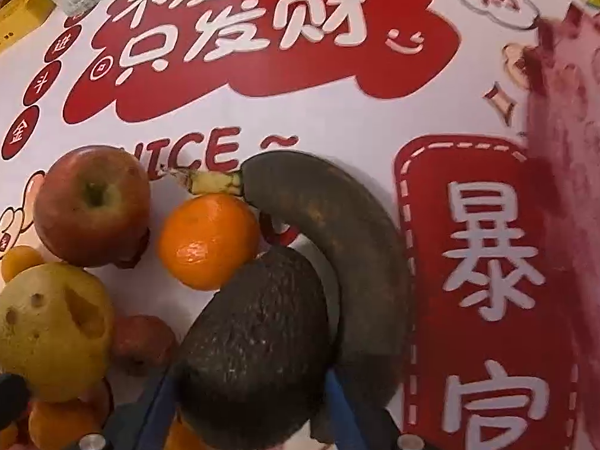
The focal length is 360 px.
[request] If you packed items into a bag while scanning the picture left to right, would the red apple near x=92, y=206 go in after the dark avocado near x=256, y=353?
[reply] no
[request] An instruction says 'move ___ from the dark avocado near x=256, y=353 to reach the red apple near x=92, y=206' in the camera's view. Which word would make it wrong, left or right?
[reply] right
